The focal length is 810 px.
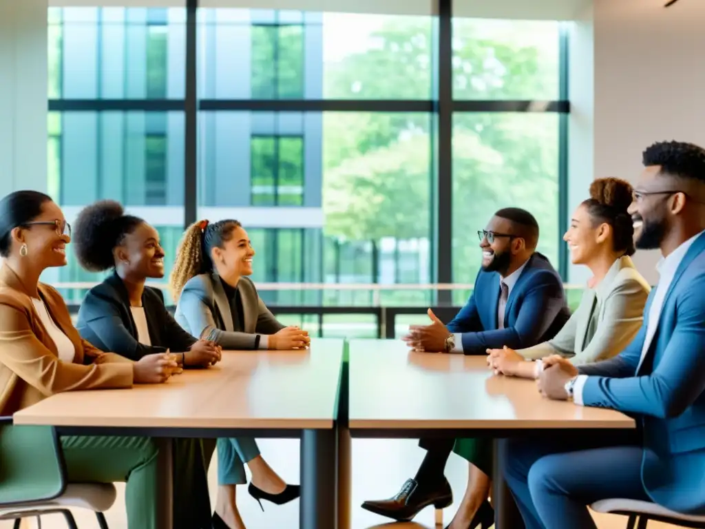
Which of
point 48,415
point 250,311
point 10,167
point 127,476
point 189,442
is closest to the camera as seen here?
point 48,415

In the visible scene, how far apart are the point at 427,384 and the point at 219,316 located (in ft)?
4.23

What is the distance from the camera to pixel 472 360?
2.94 meters

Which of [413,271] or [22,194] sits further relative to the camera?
[413,271]

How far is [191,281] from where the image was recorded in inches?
129

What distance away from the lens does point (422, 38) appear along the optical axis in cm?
737

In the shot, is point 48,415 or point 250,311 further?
point 250,311

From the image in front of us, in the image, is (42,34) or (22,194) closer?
(22,194)

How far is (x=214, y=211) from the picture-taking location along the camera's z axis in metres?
7.38

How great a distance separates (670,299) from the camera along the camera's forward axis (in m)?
1.93

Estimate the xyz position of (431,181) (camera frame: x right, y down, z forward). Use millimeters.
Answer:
(722, -760, 7445)

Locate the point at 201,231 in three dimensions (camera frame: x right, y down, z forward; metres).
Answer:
(-0.65, -0.14, 3.47)

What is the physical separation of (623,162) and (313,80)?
9.21 ft

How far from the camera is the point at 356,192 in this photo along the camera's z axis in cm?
740

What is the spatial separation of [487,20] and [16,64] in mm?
4124

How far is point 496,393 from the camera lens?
215 cm

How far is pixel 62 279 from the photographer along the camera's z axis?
7.18 metres

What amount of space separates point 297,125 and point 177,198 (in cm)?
126

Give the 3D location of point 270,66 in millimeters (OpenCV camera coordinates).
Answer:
(-741, -1782, 7312)

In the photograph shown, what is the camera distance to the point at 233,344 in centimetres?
328

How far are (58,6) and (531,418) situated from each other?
6.51 m

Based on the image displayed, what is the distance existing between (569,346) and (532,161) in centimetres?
488

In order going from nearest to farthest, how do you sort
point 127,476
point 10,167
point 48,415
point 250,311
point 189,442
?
point 48,415 < point 127,476 < point 189,442 < point 250,311 < point 10,167
